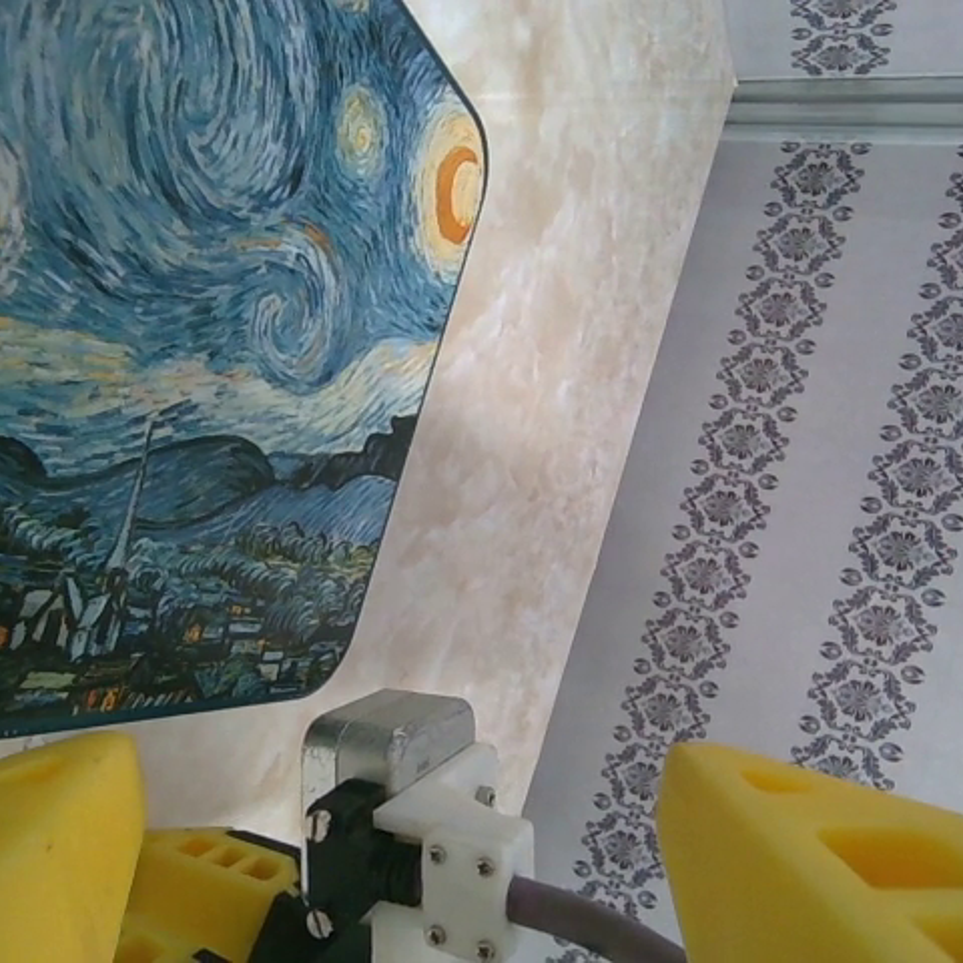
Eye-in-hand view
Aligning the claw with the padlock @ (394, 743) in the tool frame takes 0.1 inches left and 1.9 inches down.
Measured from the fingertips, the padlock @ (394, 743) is 2.9 inches away.
